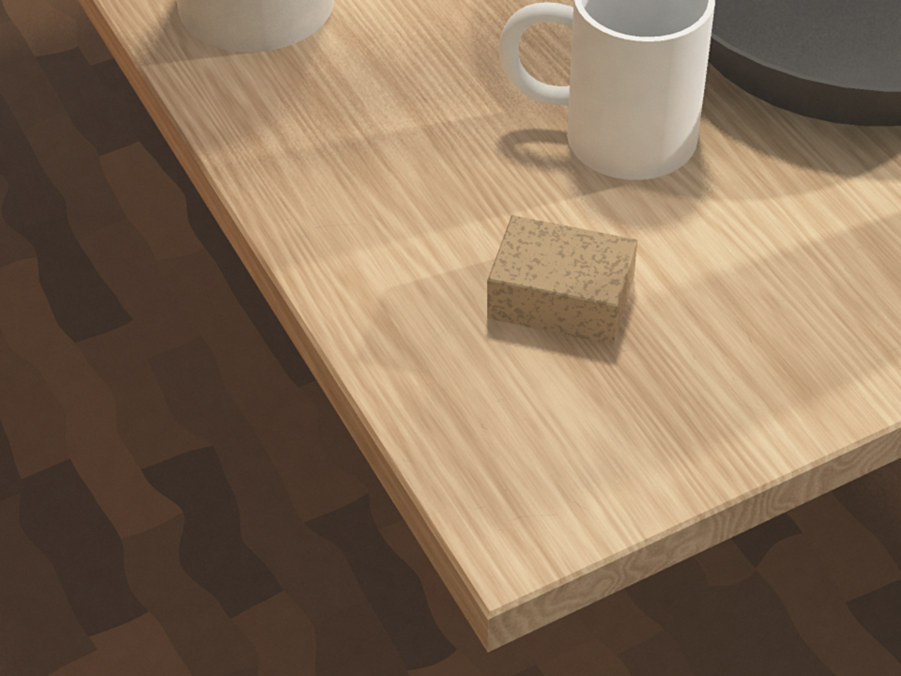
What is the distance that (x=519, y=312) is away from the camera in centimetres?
84.3

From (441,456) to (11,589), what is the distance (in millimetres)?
950

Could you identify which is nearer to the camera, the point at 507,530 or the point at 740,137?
the point at 507,530

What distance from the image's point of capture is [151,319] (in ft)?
6.10

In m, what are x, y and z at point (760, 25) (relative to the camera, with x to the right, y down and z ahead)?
(0.170, -0.171, 0.987)

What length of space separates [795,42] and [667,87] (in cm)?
14.1

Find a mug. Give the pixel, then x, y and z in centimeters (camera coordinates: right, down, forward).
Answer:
[624,80], at (8.4, -12.4, 86.6)

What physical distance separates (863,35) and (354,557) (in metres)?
0.84

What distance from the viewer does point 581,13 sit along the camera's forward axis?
2.822ft

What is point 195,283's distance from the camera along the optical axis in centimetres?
189.2

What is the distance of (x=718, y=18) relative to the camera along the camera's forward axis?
0.99 m

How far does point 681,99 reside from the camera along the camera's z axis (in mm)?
881

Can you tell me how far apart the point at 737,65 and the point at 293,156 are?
0.767 ft

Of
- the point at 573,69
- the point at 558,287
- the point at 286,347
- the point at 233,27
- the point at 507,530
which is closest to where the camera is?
the point at 507,530

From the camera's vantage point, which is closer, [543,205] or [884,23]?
[543,205]

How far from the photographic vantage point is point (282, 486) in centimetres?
171.7

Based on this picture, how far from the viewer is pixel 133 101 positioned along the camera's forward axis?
6.827 ft

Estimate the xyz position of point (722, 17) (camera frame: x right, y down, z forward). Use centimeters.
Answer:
(15.0, -17.7, 99.2)
